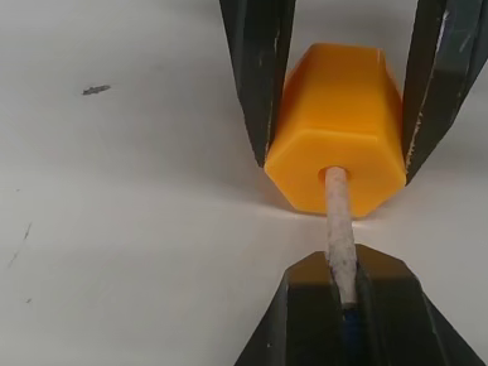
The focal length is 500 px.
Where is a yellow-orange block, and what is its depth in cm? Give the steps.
Location: (341, 105)
Opposite edges: (277, 124), (399, 135)
Size in the image = sqrt((399 - 277)**2 + (135 - 124)**2) = 122 px
True size ~ 2.7 cm
Distance = focal length * true size / size in the image = 500 * 2.7 / 122 = 11.1 cm
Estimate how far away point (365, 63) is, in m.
0.119
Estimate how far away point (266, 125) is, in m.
0.108
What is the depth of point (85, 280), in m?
0.112
